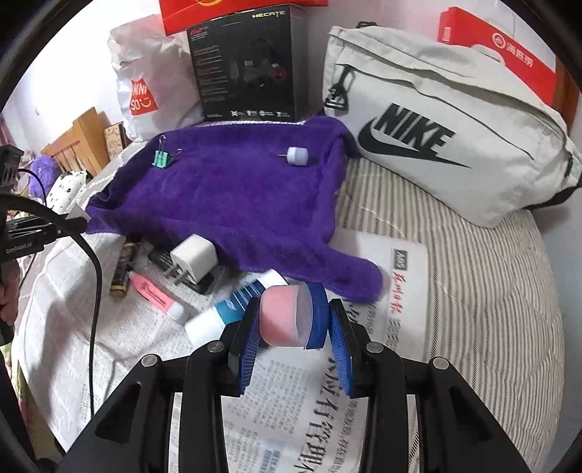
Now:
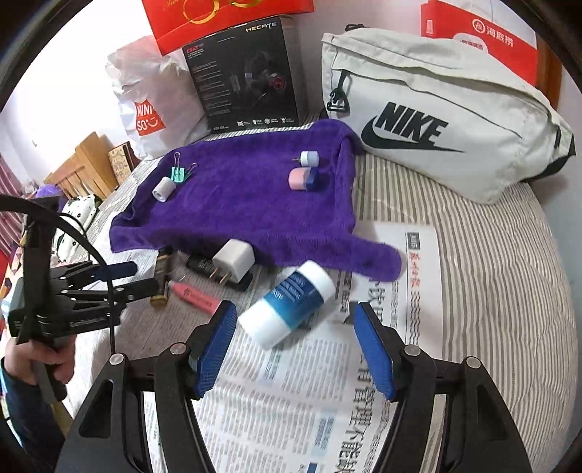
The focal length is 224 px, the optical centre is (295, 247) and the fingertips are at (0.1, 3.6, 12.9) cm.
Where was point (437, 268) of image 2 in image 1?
[424, 294]
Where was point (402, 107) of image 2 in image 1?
[405, 111]
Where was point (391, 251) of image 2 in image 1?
[372, 269]
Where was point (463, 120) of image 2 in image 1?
[472, 132]
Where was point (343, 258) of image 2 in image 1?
[315, 271]
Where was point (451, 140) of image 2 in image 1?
[456, 152]
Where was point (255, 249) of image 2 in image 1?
[219, 249]
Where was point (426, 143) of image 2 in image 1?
[428, 153]
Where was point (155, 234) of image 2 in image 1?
[122, 220]
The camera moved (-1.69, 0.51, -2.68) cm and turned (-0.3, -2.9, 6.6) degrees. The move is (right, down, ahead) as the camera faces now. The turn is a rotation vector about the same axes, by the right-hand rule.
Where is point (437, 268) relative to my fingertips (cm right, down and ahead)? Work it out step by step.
Same point in image 1: (424, 294)
Lens distortion: too large to triangulate
Estimated depth ≈ 18.2 cm
Right of the camera ≈ 13.5 cm
Down from the camera ≈ 2.0 cm
Offset = (right, down, depth) - fingertips = (13.5, 2.0, 18.2) - (0.1, 3.6, 12.9) = (13.4, -1.6, 5.3) cm
Would closing now pinch that exact spot? no
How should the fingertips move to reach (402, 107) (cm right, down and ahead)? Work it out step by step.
Same point in image 1: (405, 111)
Lens distortion: large, but it has little effect on this depth
With the camera's turn undone = (405, 111) rotated by (0.3, 2.9, -6.6) degrees = (403, 93)
Shift in y = 93 - 107 = -14 px
Pixels from centre = 93 - 247 = -154 px
Depth = (focal length * move down - pixels from centre * move ahead) / shift = (224 * 0.51 - (-154) * (-2.68)) / (-14) = (114.24 - 412.72) / (-14) = -298.48 / (-14) = 21.3 cm
Right of the camera ≈ 13.0 cm
Down from the camera ≈ -17.1 cm
Offset = (right, down, depth) - fingertips = (13.0, -17.1, 21.3) - (0.1, 3.6, 12.9) = (12.9, -20.7, 8.4) cm
Would closing now pinch that exact spot? no
